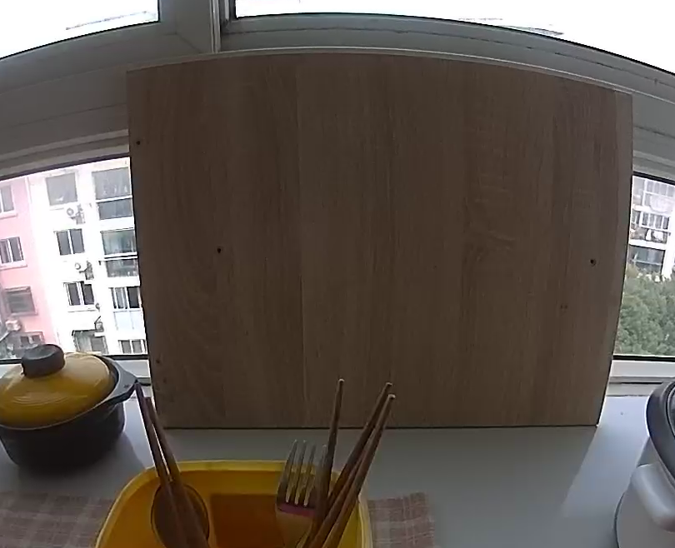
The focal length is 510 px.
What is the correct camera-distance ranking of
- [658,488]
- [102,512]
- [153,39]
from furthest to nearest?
[153,39]
[102,512]
[658,488]

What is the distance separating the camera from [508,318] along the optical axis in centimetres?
55.5

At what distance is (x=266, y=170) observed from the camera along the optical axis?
1.686 ft

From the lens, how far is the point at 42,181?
1.988 ft

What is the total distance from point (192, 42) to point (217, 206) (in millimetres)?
193

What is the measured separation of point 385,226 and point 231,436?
0.29 m

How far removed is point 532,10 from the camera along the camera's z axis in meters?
0.58

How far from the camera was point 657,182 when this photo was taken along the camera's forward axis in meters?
0.64

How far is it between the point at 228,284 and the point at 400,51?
12.32 inches

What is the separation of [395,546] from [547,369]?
294 mm

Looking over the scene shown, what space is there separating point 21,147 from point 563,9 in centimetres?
70.1

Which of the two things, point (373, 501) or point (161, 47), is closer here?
point (373, 501)

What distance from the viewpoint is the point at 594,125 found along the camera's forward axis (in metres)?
0.52

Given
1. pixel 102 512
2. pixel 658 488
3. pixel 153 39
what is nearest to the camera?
pixel 658 488

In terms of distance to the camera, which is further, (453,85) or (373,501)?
(453,85)

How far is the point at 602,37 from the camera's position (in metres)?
0.59

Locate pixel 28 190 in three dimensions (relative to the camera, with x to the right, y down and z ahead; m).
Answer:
(-0.409, -0.138, 0.606)

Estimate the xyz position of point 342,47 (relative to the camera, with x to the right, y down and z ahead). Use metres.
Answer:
(0.011, -0.266, 0.553)

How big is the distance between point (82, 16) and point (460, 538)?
0.70 metres

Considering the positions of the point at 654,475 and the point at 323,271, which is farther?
the point at 323,271

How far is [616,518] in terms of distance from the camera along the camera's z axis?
15.33 inches

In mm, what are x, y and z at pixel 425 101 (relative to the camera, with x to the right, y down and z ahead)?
(92, -182, 507)

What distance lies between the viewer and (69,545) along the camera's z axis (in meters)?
0.37
